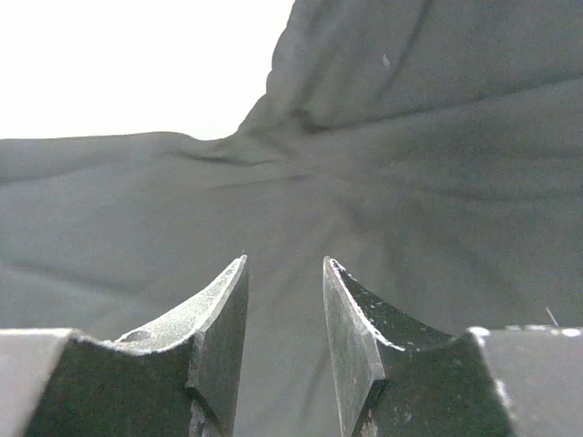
the camera and the spot at (216,358) more than 7 cm apart? -> Yes
How far away does the spot at (64,97) sit from the point where this was shot? -> 30 cm
Between the spot at (289,411) and the spot at (363,20), which is at greater depth? -> The spot at (289,411)
What's the length of the vector from the spot at (363,20) to the spot at (137,108)? -> 18 cm
I need to know which of the spot at (200,367) and the spot at (532,94) is farther from the camera. -> The spot at (532,94)
How far off is the spot at (532,94) from the spot at (64,97)? -> 34 cm
What's the range from the camera to the spot at (137,108)? -> 27 cm
